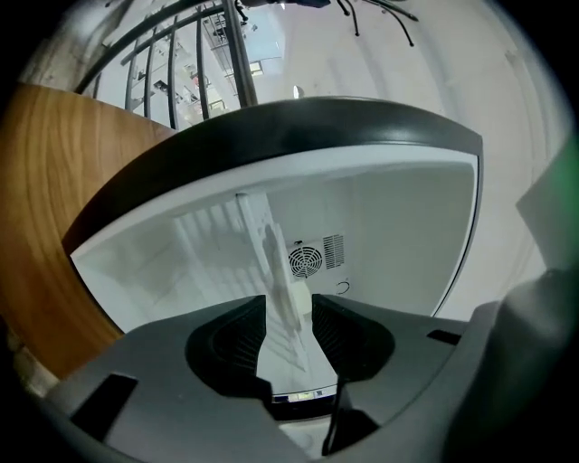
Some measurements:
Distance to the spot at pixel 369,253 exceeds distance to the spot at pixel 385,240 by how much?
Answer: 4.9 centimeters
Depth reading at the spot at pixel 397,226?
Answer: 20.4 centimeters
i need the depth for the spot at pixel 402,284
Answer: 20.8 centimeters
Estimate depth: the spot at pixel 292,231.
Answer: 29.9 centimeters
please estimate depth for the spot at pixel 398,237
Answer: 20.7 centimeters
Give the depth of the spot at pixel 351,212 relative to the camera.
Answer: 29.4 centimeters
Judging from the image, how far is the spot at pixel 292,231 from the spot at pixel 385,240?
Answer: 19.3 centimeters
